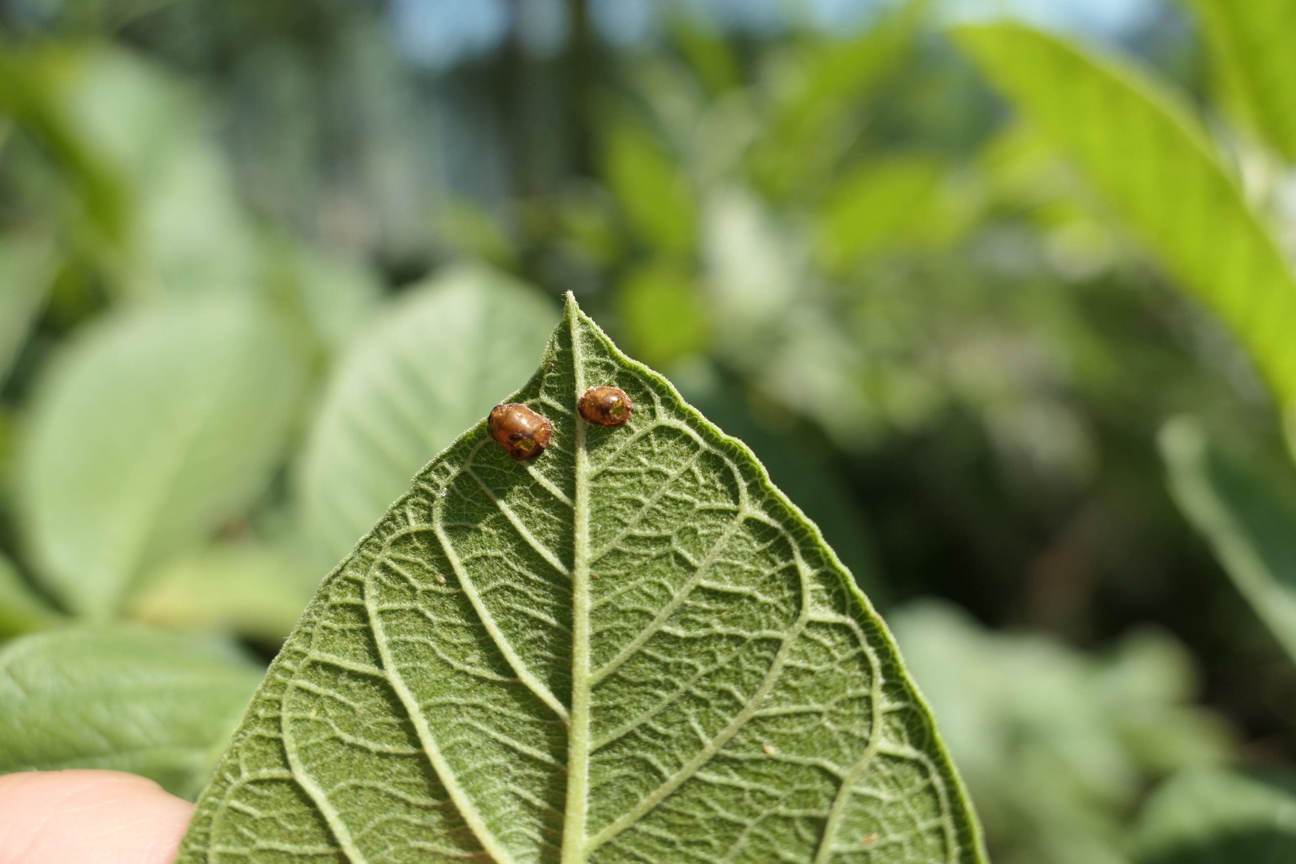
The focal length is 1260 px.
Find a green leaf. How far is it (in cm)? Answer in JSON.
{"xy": [151, 441], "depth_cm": 20.1}
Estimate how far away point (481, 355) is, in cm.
15.4
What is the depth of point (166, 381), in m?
0.207
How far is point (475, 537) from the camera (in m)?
0.110
